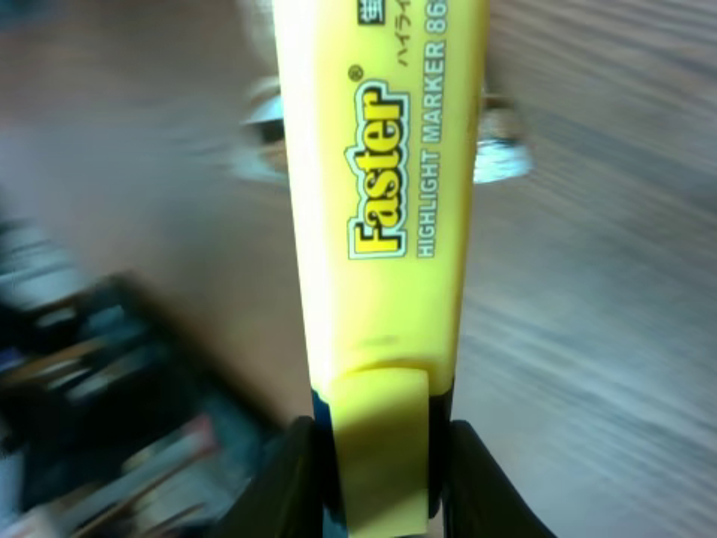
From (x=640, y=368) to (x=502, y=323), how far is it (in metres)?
0.07

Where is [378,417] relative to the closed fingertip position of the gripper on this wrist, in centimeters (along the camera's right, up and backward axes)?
(-0.3, 1.0, 1.4)

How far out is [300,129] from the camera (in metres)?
0.07

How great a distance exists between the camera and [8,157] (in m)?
0.64

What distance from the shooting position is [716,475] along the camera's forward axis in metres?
0.20

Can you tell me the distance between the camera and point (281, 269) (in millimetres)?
351

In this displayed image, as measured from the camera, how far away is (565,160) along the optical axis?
0.669ft

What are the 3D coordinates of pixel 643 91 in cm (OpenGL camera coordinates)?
(11.0, 6.8, -17.8)

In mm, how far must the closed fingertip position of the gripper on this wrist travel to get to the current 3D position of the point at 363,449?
13

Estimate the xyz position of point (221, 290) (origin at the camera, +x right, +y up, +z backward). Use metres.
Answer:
(-0.113, -0.018, -0.411)

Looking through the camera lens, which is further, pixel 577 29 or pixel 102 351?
pixel 102 351

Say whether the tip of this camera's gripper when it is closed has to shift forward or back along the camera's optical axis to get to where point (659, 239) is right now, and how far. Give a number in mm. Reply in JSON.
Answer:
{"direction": "forward", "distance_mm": 94}

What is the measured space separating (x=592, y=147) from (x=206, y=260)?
0.31 meters

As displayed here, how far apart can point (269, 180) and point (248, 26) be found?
3.73 inches

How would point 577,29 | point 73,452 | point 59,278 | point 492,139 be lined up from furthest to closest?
point 59,278 → point 73,452 → point 492,139 → point 577,29

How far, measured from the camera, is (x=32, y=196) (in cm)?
62.9

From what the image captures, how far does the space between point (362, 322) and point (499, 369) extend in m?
0.20

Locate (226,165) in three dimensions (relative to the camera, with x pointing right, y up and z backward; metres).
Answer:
(-0.095, 0.075, -0.356)

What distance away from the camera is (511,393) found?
10.09 inches

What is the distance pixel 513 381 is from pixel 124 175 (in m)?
0.39

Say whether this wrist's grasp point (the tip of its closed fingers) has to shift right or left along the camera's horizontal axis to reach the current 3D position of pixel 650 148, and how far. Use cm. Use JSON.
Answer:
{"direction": "right", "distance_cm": 10.9}

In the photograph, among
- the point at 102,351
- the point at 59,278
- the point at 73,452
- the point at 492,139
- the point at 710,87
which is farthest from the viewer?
the point at 59,278

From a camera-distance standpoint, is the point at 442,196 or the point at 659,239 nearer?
the point at 442,196

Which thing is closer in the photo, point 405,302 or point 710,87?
point 405,302

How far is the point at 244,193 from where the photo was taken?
1.158 ft

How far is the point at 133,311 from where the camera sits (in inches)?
18.69

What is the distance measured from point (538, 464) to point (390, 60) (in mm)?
256
